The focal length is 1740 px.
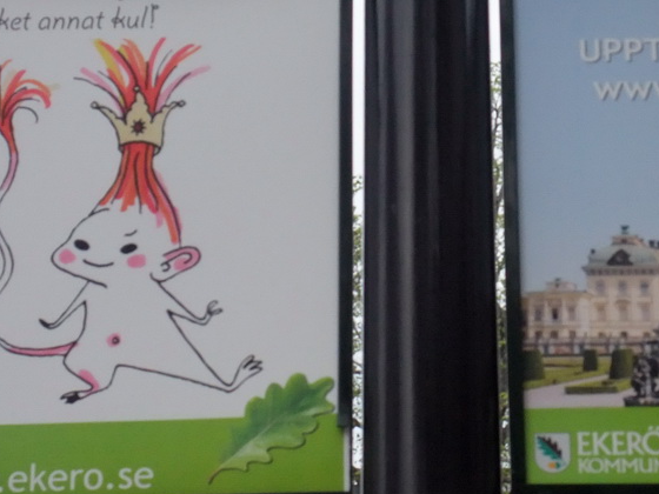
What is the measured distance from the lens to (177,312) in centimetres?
400

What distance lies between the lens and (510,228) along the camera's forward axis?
4.03m

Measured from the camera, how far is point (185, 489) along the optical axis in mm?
3821

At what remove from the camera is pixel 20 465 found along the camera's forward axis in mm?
3918

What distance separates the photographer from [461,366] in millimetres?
3254

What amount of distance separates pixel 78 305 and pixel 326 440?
2.32ft

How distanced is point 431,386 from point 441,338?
0.34 ft

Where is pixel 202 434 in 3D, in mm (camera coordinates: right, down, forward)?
(-278, 413, 3855)

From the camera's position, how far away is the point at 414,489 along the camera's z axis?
312 centimetres

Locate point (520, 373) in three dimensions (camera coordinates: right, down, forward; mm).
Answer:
(422, 279, 3824)

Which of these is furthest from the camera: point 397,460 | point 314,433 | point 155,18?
point 155,18

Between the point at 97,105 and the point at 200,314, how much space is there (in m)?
0.67

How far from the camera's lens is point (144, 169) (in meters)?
4.22

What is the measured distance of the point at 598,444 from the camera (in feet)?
12.3

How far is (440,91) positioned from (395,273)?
43 cm

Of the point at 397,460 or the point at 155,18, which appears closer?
the point at 397,460

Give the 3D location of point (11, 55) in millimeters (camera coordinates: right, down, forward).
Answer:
(-810, -487, 4480)

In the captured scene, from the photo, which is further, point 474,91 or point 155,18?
point 155,18

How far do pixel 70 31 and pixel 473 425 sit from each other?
1.78m

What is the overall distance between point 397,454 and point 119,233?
3.83 feet

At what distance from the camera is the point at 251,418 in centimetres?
382

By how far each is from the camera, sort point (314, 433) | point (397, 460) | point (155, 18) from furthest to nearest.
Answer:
point (155, 18), point (314, 433), point (397, 460)

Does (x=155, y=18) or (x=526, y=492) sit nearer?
(x=526, y=492)
